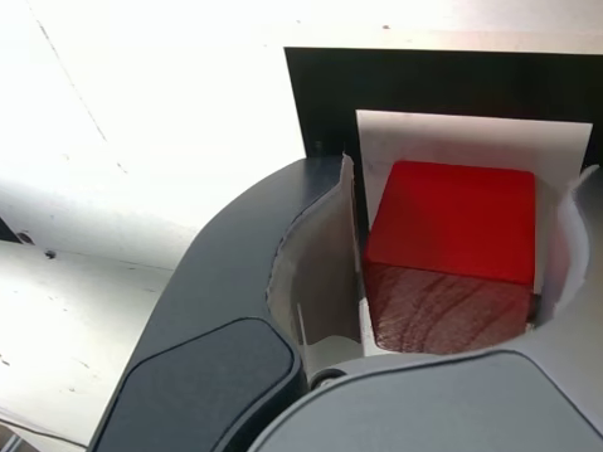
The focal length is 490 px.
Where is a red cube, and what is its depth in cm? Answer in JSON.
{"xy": [450, 249], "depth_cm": 11.8}
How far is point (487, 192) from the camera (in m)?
0.131
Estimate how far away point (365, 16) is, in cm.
11.8
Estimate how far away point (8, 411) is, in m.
0.529
